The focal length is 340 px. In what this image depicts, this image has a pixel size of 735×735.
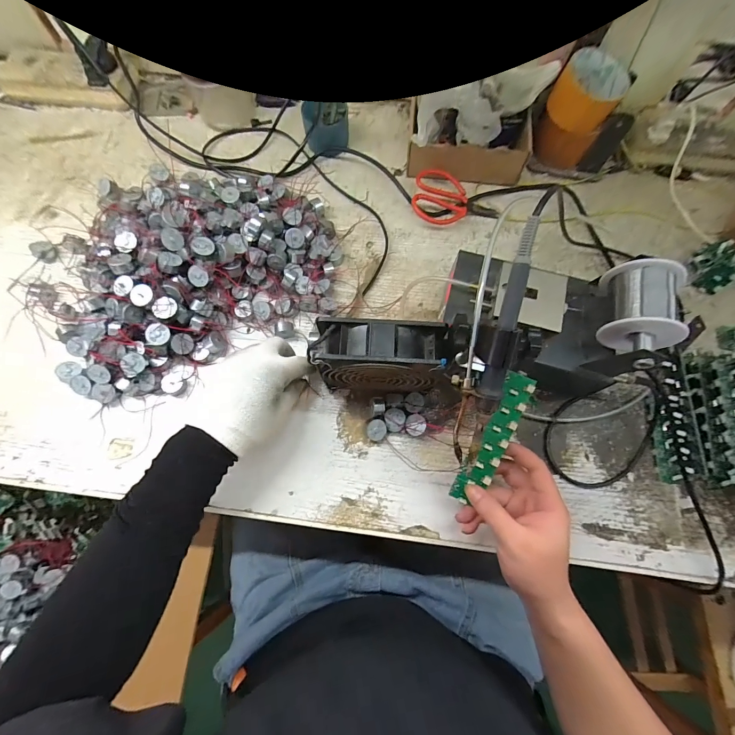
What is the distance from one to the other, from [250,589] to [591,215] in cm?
69.5

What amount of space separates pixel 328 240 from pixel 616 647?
1138 millimetres

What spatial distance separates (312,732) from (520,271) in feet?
1.234

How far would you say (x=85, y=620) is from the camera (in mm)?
270

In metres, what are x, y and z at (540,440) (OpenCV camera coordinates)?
(0.198, 0.083, 0.391)

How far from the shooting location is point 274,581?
1.494 ft

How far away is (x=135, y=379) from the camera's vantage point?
394mm

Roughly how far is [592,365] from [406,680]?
352mm

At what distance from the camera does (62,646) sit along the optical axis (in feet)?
0.845

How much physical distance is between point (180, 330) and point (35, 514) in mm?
346

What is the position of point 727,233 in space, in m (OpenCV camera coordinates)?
(0.475, -0.177, 0.451)

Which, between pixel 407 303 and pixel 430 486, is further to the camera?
pixel 407 303

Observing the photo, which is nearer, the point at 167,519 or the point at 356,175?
the point at 167,519

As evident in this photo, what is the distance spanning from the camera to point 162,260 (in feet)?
1.230

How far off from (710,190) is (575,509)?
1.594 ft

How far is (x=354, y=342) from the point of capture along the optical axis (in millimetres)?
309

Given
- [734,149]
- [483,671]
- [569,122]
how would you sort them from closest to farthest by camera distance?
[483,671] < [569,122] < [734,149]

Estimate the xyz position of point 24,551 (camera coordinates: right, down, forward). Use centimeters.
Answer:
(-46.1, 24.7, 45.9)

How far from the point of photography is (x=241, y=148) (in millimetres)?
508

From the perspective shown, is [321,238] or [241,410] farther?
[321,238]

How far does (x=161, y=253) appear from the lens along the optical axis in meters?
0.375

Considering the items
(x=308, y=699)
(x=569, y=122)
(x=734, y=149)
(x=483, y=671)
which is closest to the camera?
(x=308, y=699)

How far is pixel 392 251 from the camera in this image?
466 millimetres
